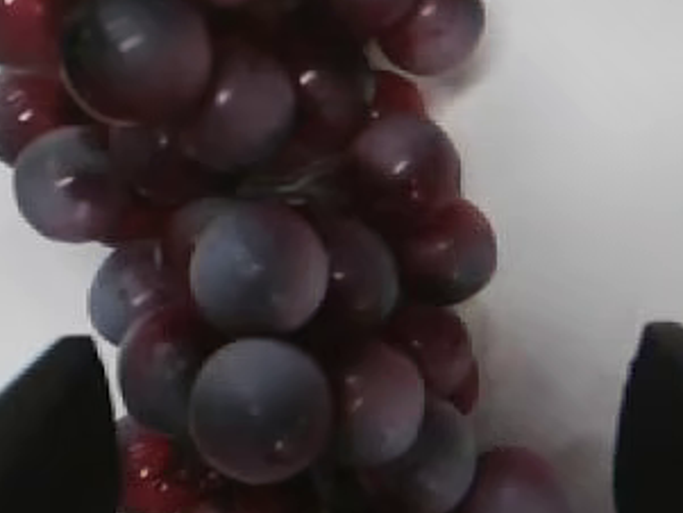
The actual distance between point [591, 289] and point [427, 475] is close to 65 mm.
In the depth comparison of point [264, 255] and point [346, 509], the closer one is point [264, 255].
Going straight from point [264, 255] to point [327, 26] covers 36 mm.
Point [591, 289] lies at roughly 193 mm from the camera.
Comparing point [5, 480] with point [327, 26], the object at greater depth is point [327, 26].
